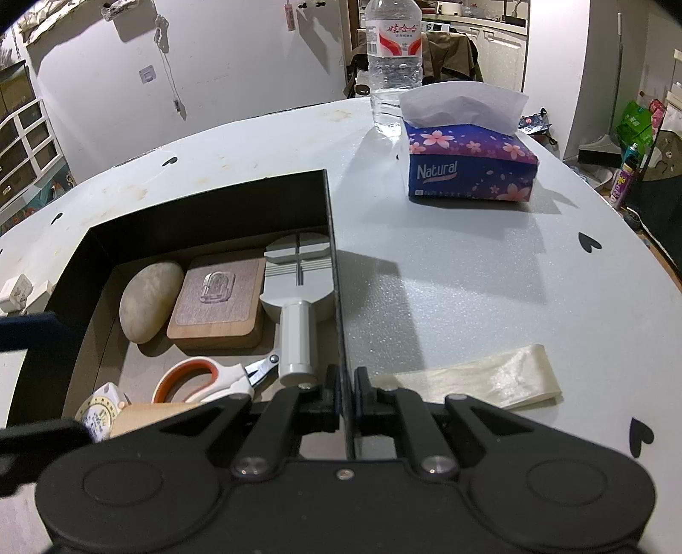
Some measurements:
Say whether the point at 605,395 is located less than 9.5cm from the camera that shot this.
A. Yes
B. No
B
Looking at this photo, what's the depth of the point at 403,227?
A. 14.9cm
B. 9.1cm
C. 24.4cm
C
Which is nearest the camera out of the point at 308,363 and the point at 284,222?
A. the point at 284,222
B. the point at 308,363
B
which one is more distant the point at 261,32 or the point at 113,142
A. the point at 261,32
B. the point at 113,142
B
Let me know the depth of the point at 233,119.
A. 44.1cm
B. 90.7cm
B
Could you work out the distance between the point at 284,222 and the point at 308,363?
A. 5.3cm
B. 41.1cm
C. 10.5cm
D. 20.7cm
C
